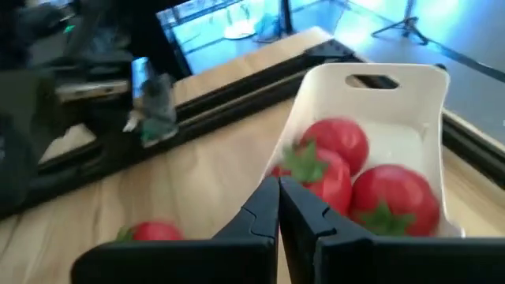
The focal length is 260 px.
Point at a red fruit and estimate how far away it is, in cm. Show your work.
Pixel: (314, 166)
Edge pixels: (285, 152), (350, 190)
Size in the image = √((350 - 285)² + (190 - 152)²) = 75 px
Actual size ≈ 5.9 cm
Distance from the camera = focal length · actual size / size in the image = 260 · 5.9 / 75 = 20.5 cm
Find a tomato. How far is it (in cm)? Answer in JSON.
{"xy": [395, 206], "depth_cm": 18.3}
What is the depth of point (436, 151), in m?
0.23
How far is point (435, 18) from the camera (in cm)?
201.9
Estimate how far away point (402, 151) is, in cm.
28.5
